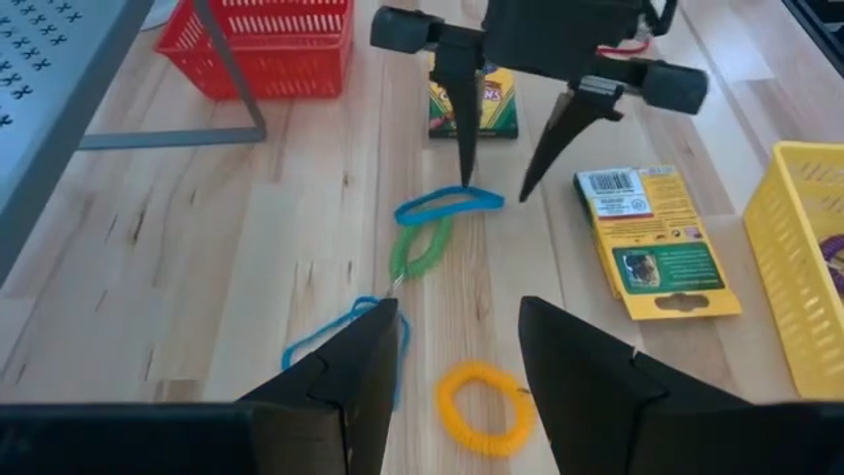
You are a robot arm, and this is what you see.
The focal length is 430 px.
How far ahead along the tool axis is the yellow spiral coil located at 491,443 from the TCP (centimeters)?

Still 8.0cm.

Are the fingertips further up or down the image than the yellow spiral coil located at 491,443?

In the image, the fingertips appear further up.

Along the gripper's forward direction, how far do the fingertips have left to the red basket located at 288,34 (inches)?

Looks like 14.6in.

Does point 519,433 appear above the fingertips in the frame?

No.

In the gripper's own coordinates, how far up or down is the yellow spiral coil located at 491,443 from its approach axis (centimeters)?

It's 12.4cm down in the gripper's frame.

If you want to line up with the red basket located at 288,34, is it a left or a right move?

Left, as far as I can tell.

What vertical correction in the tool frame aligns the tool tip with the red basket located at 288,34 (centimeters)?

You'd move 10.5cm up.

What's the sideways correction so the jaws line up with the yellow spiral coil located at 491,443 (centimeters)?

My estimate is 2.5cm to the right.

